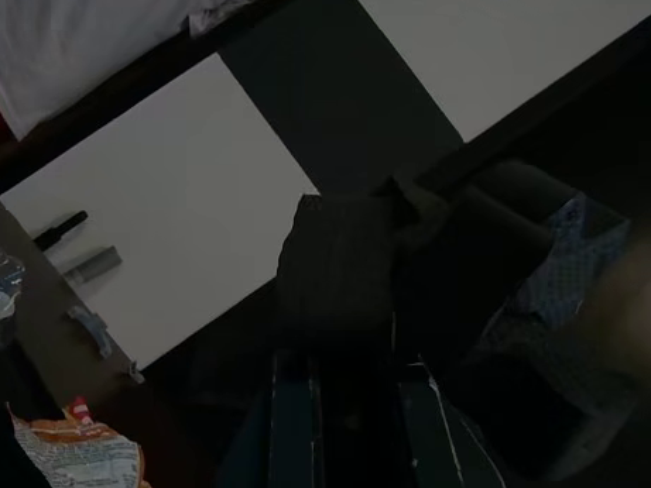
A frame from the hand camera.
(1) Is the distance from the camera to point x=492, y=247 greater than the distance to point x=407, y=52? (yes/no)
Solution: No
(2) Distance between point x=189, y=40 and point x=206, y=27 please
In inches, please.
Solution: 1.5 in
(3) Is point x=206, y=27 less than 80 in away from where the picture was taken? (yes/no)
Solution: Yes
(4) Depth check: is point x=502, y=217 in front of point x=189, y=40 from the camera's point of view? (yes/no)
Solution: Yes
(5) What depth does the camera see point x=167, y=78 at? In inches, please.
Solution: 37.3 in
